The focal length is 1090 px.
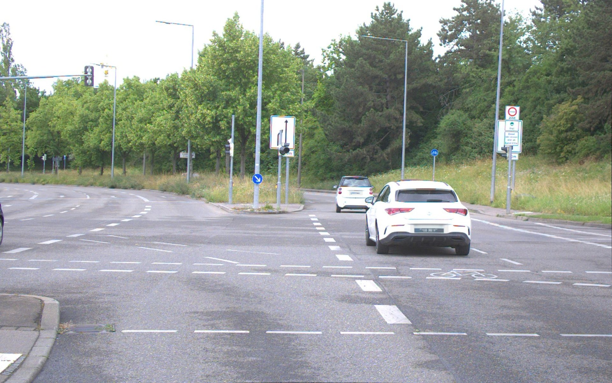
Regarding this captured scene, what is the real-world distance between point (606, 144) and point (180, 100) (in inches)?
1168

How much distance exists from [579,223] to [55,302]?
27.7 m

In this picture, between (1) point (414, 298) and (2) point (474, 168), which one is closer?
(1) point (414, 298)

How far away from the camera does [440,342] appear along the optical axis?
985cm

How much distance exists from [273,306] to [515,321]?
106 inches

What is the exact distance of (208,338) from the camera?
9.94m

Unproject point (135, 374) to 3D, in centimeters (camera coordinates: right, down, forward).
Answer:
(-127, 140, 822)

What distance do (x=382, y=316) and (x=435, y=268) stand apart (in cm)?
663

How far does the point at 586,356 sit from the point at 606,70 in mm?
64266

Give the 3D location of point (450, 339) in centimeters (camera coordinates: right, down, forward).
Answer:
(136, 140, 1015)

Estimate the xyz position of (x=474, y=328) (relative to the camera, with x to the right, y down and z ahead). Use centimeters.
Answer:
(168, 138, 1078)

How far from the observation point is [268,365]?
8640 mm

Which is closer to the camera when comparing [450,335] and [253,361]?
[253,361]

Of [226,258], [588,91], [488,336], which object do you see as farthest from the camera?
[588,91]

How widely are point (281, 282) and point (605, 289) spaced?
14.6ft

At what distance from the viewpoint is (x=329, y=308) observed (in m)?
12.2

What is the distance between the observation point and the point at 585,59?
7089 centimetres

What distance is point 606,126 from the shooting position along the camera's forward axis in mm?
71617

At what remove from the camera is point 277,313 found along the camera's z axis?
1166 cm

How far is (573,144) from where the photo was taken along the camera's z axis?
71515 mm

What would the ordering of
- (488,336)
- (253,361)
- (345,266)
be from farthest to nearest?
(345,266)
(488,336)
(253,361)

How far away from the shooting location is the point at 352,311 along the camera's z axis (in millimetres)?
12061
